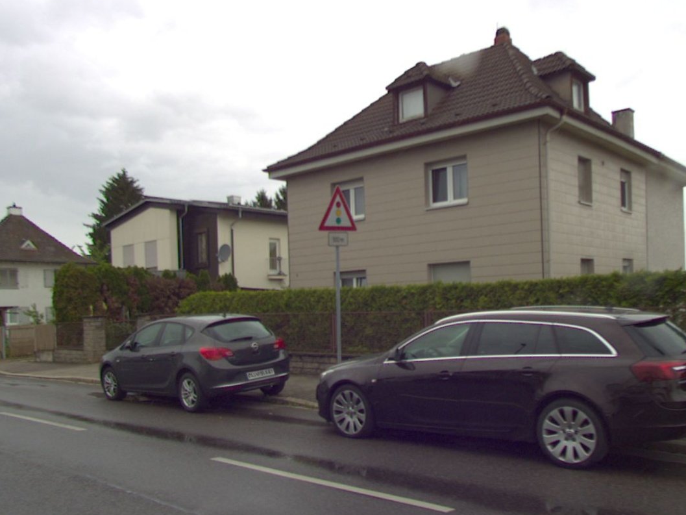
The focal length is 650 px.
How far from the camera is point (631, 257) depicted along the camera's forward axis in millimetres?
21014

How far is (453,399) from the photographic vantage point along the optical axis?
6.68 m

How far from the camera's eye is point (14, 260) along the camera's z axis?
154 ft

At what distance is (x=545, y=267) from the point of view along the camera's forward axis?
16.3 meters

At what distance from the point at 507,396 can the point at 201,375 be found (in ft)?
17.3

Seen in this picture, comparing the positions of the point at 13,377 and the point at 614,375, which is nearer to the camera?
the point at 614,375

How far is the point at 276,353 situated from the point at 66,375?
962 centimetres

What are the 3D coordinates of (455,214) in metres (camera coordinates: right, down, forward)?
(3.15, -1.16, 18.18)

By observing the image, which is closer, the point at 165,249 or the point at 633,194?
the point at 633,194

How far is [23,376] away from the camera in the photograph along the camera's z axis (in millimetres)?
18374

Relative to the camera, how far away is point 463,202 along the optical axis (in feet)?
60.0

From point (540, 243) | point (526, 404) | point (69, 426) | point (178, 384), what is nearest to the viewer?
point (526, 404)

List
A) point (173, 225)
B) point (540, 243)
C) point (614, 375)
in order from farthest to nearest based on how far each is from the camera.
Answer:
point (173, 225) → point (540, 243) → point (614, 375)

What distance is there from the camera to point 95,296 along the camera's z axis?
72.8 feet

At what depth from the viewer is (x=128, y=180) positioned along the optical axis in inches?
3148

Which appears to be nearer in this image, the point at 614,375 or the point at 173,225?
the point at 614,375

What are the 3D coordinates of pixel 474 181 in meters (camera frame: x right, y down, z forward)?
(3.59, -2.00, 17.78)

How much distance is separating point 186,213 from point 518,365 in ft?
100

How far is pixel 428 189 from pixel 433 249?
5.63 feet

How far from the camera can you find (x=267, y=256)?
36.5 metres

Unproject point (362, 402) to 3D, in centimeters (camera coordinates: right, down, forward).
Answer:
(24, 170, 766)

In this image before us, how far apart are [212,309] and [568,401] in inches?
481

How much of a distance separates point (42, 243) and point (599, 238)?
43557mm
